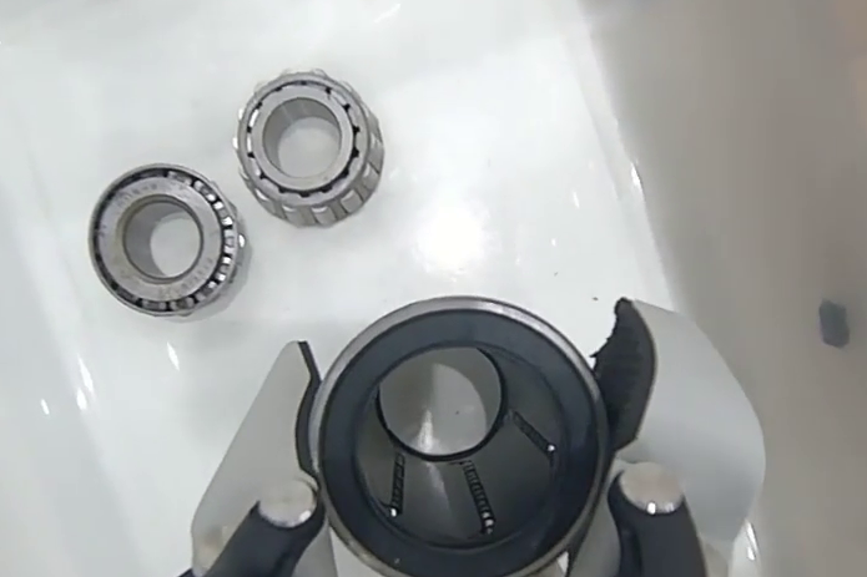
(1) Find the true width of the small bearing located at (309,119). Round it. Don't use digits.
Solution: Four centimetres.
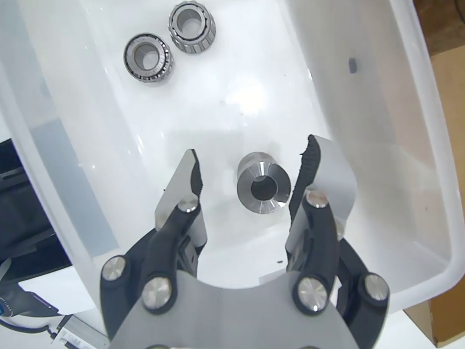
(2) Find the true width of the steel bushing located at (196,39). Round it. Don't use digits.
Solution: Four centimetres.
